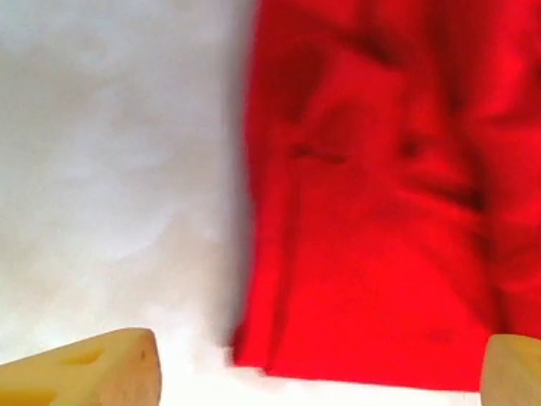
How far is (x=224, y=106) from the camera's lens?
175 millimetres

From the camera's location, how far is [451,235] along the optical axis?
0.184m

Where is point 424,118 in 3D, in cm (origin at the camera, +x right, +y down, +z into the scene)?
(4.6, -2.5, 16.6)

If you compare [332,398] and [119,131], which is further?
[332,398]

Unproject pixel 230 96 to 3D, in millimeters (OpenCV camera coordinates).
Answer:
(-12, -33, 175)

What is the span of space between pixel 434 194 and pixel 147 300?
0.305 ft

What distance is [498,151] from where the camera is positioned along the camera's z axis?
0.151 metres

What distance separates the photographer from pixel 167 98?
17.0 centimetres

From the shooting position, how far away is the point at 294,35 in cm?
16.9

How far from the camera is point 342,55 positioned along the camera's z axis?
6.33 inches

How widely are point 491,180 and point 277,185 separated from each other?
0.205 feet

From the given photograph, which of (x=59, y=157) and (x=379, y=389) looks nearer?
(x=59, y=157)

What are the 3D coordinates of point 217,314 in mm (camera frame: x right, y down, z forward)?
(-16, 33, 175)

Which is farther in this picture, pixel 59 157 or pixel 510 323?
pixel 510 323

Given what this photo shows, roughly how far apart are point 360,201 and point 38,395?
0.116 metres

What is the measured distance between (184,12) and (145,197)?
2.25 inches

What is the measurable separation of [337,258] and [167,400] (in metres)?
0.064

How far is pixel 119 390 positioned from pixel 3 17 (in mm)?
118

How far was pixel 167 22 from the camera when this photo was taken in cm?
16.9

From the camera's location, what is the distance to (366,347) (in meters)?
0.180

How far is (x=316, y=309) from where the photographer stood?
0.567 ft
